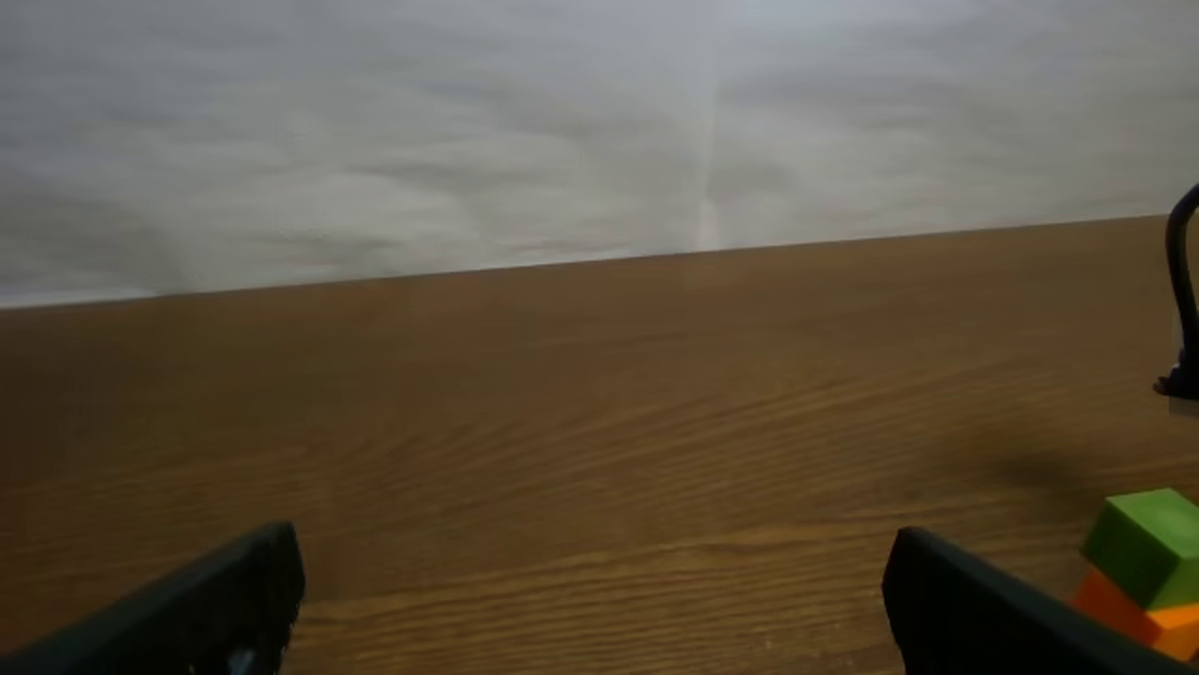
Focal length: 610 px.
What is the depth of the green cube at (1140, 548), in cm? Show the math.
Real size ~ 3.8 cm
Opposite edges: (1140, 494), (1140, 604)
Size in pixels = 604 - 494 = 110 px
Depth = focal length * real size / size in pixels = 610 * 3.8 / 110 = 21.1 cm
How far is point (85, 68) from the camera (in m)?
0.49
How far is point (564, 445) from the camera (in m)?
0.39
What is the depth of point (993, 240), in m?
0.69
